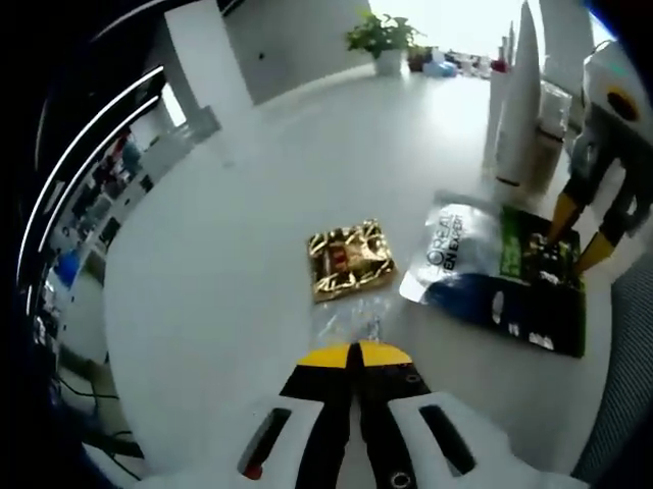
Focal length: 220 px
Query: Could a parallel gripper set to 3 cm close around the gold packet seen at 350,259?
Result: nope
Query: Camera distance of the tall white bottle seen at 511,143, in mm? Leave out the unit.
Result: 109
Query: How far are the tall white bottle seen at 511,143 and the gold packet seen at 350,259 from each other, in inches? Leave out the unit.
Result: 6.1
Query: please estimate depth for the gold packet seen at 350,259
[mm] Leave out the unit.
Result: 164
